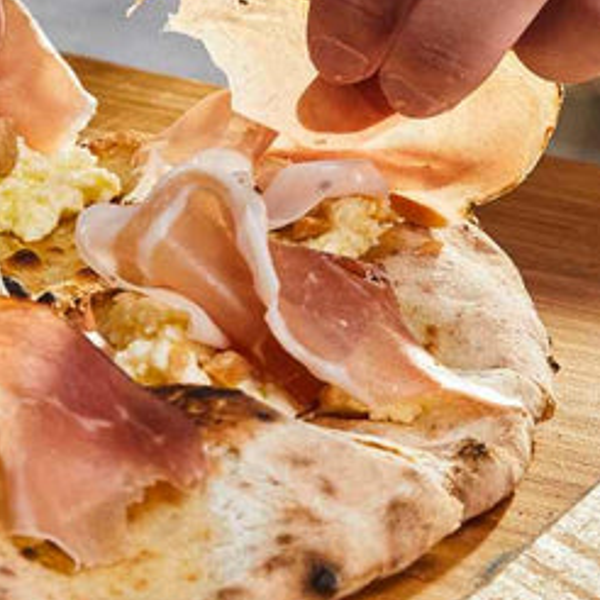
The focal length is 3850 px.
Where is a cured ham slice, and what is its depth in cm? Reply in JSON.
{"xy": [264, 289], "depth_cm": 77.0}
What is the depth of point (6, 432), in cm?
71.7
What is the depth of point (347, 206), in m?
0.834
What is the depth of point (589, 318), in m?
0.852
